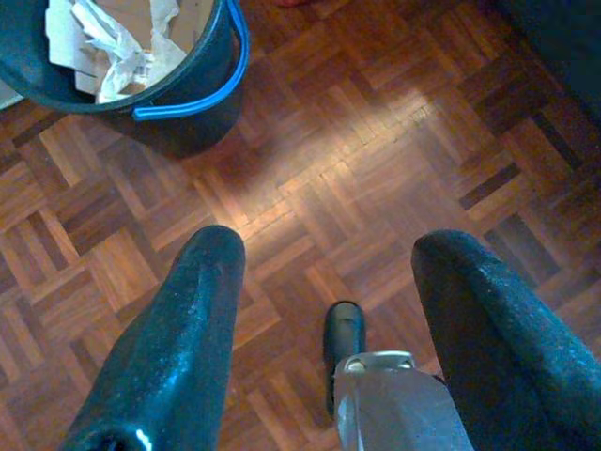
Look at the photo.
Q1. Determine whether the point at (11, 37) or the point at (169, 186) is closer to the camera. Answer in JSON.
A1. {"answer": "point at (11, 37)"}

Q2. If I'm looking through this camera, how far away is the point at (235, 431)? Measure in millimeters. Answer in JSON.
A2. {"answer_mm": 644}

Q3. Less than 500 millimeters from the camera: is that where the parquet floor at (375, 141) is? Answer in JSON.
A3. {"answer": false}

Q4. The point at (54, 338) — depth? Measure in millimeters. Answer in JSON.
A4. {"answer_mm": 677}

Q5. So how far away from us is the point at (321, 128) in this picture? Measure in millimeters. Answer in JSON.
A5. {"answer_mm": 696}

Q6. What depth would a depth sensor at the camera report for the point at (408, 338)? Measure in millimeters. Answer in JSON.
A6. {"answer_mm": 648}

